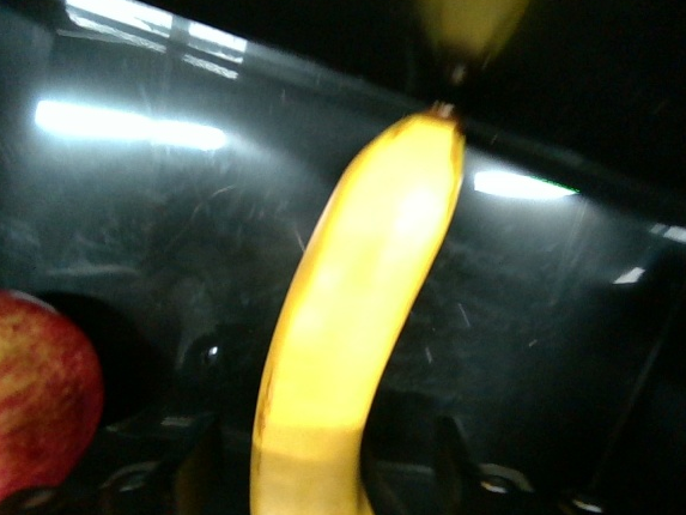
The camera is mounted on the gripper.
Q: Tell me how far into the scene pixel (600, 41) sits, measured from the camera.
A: ~9.2 cm
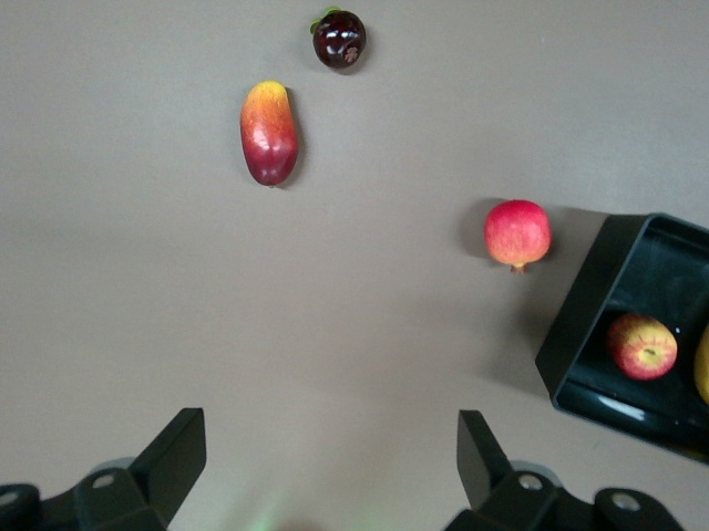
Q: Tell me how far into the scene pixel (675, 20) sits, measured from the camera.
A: ~48.0 cm
